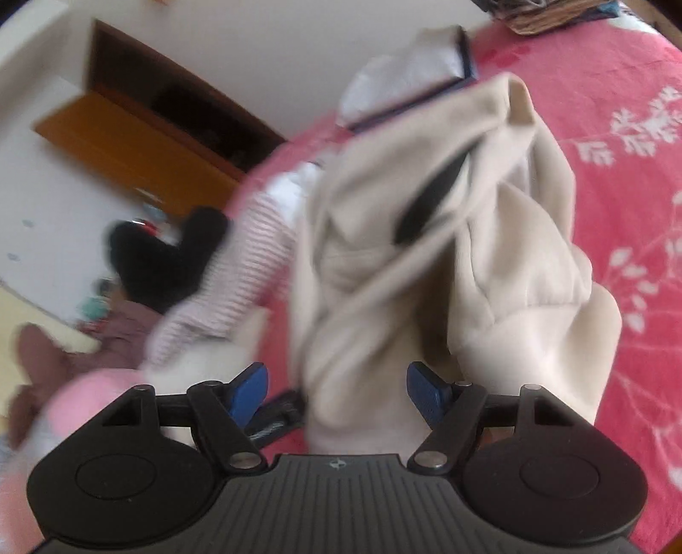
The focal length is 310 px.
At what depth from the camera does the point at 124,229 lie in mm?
889

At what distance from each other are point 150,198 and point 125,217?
0.402 metres

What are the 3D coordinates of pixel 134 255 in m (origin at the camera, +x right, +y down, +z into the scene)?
(-0.647, -0.106, 0.867)

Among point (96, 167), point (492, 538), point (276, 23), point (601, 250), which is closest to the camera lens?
point (492, 538)

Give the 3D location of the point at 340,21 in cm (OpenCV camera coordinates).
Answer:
(1.4, -121.8, 107.0)

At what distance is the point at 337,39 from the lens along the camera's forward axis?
3.836 feet

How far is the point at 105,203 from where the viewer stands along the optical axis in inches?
72.83

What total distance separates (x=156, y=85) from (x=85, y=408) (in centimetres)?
222.4

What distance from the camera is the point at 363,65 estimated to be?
4.226ft

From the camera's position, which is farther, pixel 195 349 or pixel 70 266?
pixel 70 266

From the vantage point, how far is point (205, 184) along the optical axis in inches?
80.75

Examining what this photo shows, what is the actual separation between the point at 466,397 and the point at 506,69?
532 millimetres

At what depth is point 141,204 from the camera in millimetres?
1837

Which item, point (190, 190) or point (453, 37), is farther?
point (190, 190)

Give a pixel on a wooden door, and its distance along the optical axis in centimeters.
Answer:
(140,127), 178.8 centimeters

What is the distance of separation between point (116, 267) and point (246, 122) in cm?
141.4

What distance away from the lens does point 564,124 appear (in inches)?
10.00

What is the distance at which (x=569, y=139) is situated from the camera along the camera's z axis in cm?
24.5
